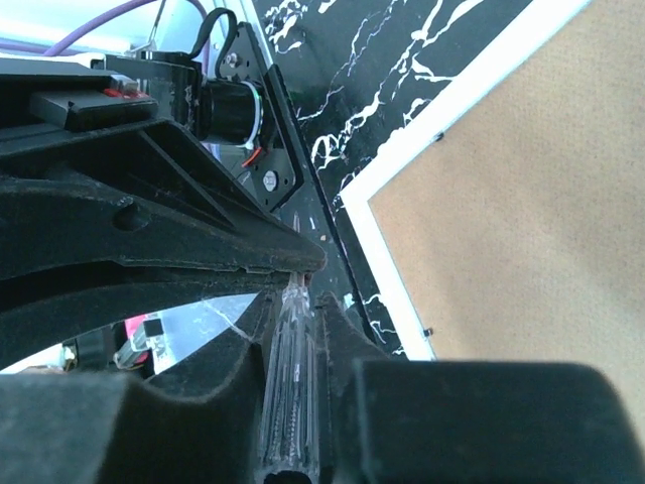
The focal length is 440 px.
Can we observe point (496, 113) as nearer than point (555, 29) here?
No

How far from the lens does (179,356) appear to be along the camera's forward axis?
69.7 centimetres

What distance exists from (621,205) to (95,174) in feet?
0.667

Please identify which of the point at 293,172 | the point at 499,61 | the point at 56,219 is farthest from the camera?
the point at 293,172

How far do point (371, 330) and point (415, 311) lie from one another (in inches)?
2.98

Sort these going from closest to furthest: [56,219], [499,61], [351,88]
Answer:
1. [56,219]
2. [499,61]
3. [351,88]

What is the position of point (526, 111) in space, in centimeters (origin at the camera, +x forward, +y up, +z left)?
(21.5, 6.4, -10.0)

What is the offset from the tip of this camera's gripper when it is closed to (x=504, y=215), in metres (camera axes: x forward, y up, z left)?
(0.079, 0.033, -0.104)

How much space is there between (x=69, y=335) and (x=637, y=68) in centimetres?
22.9

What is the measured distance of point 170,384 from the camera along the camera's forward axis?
0.222 ft

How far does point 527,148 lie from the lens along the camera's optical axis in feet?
0.711

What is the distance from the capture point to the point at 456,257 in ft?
0.829

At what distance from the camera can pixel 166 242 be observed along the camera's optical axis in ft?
0.396

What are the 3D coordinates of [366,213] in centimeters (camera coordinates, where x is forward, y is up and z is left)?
(30.2, 2.0, -3.0)

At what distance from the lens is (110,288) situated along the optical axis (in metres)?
0.118

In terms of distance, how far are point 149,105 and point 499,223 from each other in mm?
177

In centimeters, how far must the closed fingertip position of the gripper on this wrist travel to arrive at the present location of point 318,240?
24.1

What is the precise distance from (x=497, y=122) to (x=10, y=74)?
0.208m

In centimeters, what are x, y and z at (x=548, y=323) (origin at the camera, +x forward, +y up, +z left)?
(21.4, -4.0, -11.1)

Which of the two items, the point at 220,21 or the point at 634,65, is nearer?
the point at 634,65

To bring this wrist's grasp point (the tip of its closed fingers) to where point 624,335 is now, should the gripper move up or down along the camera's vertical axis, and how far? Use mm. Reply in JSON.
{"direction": "down", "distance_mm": 22}

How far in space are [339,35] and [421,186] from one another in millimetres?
161

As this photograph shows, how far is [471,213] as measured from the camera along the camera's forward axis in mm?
243

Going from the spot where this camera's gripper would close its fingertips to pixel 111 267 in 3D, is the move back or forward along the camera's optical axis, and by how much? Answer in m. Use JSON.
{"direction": "back", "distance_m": 0.029}

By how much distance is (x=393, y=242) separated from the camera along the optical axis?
28.8cm

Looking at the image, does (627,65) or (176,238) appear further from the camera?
(627,65)

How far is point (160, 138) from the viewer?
6.06 inches
